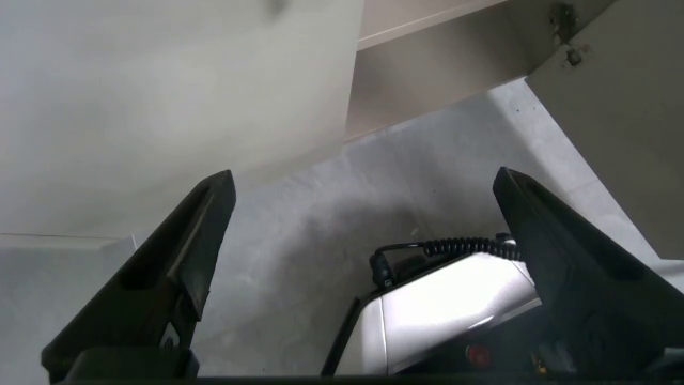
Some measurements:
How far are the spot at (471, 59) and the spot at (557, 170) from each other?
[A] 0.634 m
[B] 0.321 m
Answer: [B]
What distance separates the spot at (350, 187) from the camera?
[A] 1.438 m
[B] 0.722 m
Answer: [B]
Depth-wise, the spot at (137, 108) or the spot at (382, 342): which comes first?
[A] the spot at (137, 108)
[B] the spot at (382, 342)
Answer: [A]
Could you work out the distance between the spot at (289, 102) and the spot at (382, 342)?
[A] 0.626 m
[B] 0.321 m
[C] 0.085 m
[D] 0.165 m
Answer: [B]
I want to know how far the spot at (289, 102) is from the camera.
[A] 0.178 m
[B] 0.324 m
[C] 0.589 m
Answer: [B]
